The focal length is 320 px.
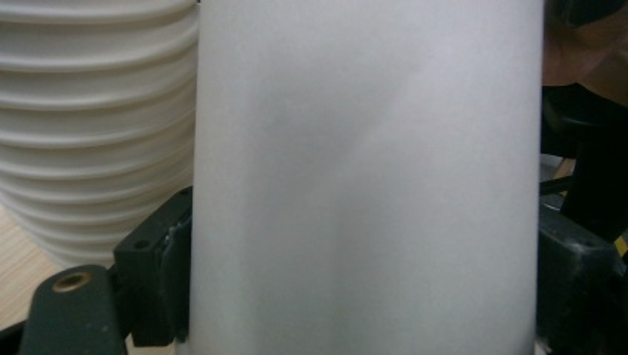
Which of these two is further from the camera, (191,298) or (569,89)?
(569,89)

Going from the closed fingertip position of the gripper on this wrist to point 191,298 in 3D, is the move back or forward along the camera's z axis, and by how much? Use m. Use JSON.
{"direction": "back", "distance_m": 0.042}

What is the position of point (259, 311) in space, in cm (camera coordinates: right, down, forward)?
(-1.0, 2.4, 5.8)

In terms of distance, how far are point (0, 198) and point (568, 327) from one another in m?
0.178

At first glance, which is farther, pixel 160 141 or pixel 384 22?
pixel 160 141

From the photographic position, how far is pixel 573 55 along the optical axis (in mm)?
183

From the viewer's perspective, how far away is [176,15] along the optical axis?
0.327 feet

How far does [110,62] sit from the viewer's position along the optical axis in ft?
0.286

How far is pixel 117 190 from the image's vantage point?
116 mm

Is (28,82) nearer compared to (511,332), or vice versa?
(511,332)

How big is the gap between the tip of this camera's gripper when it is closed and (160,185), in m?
0.070

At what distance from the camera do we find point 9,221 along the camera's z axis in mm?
197

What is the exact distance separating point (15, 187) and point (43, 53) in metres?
0.054

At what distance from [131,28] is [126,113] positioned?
0.026 metres

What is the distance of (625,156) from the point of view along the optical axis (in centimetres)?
29.3

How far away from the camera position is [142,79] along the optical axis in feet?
0.319

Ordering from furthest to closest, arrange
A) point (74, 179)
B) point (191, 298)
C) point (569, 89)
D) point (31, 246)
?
point (569, 89)
point (31, 246)
point (74, 179)
point (191, 298)

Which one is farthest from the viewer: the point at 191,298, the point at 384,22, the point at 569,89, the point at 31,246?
the point at 569,89

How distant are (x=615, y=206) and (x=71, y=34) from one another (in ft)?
1.418

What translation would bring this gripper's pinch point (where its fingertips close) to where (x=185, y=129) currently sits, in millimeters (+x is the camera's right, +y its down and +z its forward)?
(-60, -26, 11)

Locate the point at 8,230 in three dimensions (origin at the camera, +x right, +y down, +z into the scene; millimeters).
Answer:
(-185, 32, 193)

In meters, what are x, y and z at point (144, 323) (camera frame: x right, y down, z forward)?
(-0.036, 0.031, 0.068)

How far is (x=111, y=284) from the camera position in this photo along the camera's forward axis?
63 millimetres

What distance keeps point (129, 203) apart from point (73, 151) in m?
0.030

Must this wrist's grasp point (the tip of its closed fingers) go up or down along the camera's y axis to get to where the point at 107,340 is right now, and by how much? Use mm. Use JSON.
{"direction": "down", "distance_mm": 18}

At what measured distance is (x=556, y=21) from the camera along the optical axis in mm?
176

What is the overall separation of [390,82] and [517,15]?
1.02 inches
